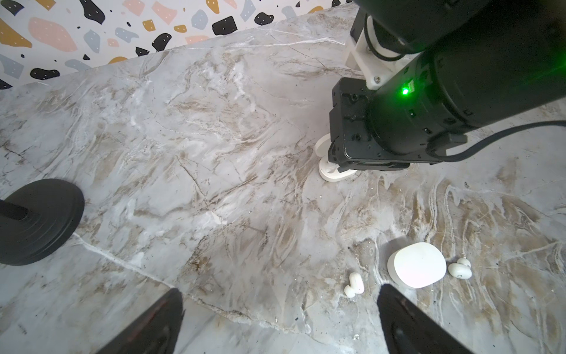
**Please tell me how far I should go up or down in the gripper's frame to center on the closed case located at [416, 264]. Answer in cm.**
8.4cm down.

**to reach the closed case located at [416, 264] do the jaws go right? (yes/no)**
Yes.

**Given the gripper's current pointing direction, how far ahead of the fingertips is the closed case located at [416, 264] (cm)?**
9.8cm.

